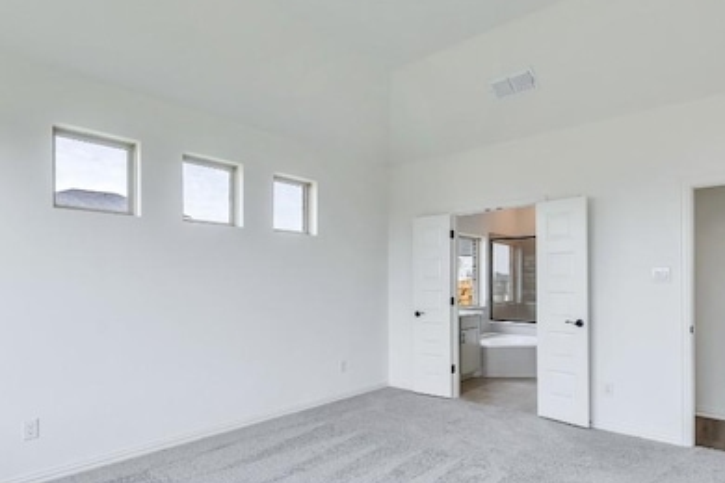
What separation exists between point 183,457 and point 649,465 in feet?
10.9

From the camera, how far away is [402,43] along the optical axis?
4043 mm

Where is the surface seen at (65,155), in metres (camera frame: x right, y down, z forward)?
(-2.08, -0.59, 3.18)

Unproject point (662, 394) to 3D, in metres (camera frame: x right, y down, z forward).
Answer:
(2.40, 1.26, 3.89)

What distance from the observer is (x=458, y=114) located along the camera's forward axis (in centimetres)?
476

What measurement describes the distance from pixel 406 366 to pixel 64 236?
3.85m

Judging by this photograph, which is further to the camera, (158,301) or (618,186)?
(618,186)

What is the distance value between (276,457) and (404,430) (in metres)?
1.22

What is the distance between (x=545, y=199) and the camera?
467 centimetres

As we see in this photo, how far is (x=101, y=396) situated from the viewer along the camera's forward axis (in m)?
3.10

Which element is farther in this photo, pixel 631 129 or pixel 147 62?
pixel 631 129

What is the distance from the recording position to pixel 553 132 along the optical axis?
469 centimetres

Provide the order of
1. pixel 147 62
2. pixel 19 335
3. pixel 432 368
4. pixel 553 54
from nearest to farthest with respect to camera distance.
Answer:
pixel 19 335 < pixel 147 62 < pixel 553 54 < pixel 432 368

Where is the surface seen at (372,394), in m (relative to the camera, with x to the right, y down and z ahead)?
(0.09, 1.76, 5.19)

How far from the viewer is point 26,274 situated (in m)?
2.83

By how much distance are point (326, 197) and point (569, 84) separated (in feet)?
7.96

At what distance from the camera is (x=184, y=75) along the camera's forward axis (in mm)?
3555

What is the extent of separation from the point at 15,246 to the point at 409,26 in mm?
3181

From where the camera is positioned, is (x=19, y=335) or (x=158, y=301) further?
(x=158, y=301)

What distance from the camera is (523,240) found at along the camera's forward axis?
842cm

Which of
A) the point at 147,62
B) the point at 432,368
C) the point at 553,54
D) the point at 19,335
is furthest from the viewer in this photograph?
the point at 432,368

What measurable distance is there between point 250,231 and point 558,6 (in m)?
2.93

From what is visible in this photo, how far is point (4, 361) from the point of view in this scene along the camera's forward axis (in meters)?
2.68
